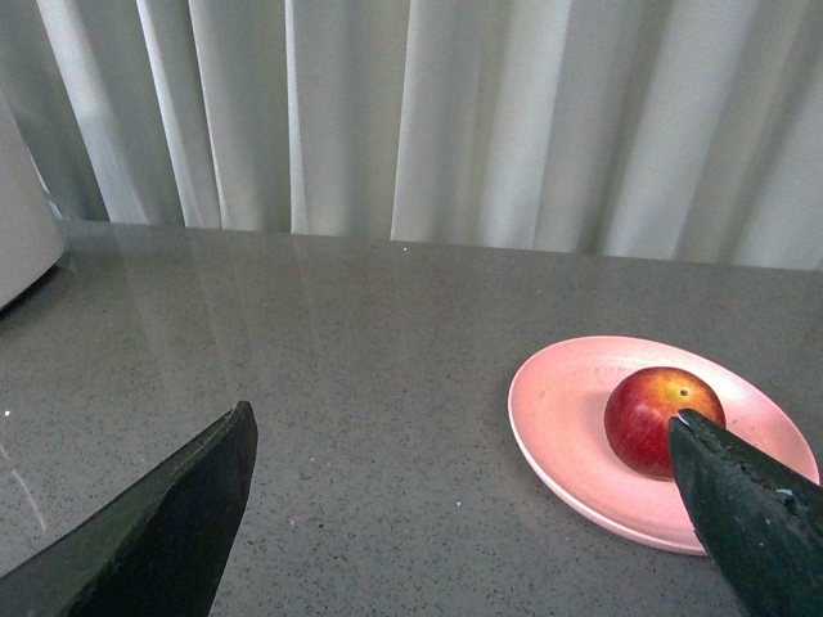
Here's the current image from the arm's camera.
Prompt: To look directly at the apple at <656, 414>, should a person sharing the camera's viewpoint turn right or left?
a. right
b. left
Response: a

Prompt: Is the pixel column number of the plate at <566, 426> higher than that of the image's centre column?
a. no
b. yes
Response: b

